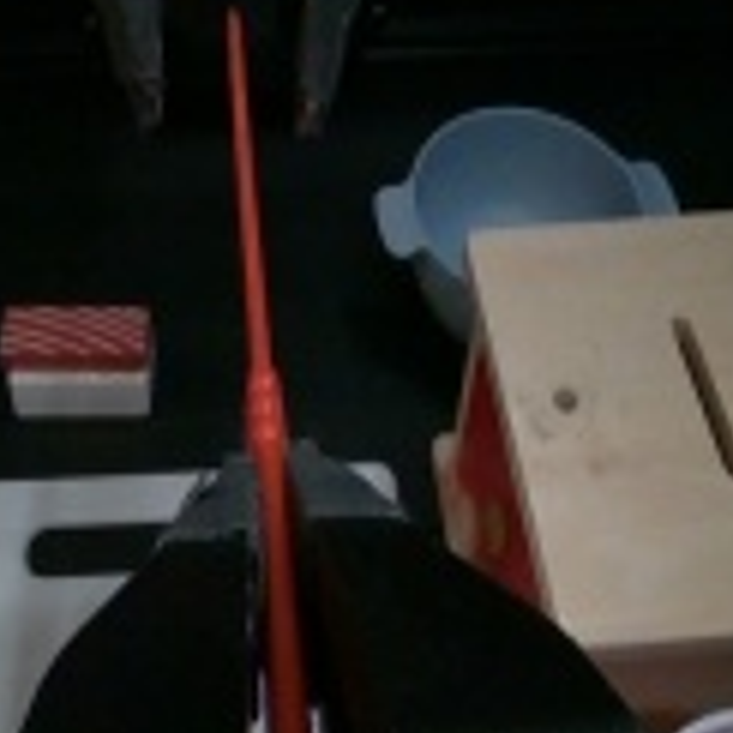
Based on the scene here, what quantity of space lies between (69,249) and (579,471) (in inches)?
12.61

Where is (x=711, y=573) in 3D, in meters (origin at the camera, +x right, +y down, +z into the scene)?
(0.115, 0.053, 0.336)

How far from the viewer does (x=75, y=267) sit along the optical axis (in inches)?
20.80

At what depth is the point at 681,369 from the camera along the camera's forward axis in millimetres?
383

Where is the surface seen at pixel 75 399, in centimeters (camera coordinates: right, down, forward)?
(-15.0, 1.3, 46.9)

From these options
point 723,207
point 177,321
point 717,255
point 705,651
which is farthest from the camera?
point 723,207

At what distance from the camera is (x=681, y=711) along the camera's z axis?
36.0 cm

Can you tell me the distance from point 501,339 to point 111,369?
0.660 feet

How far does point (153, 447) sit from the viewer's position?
46.8cm

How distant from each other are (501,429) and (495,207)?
0.729ft

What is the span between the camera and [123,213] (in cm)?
55.7

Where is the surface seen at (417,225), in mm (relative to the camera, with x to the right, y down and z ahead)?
(26, -56, 511)

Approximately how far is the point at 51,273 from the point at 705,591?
0.363 meters

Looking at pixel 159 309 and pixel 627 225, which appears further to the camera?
pixel 159 309

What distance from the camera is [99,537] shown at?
43.6 cm

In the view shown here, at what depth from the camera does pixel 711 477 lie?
1.171 ft

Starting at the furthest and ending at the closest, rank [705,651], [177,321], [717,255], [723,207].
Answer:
[723,207], [177,321], [717,255], [705,651]

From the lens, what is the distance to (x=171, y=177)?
1.893 ft

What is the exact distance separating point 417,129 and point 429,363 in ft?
0.512

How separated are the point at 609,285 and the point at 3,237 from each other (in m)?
0.341

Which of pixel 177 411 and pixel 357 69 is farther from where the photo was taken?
pixel 357 69

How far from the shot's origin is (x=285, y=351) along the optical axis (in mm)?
509

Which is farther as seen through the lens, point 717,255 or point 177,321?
point 177,321
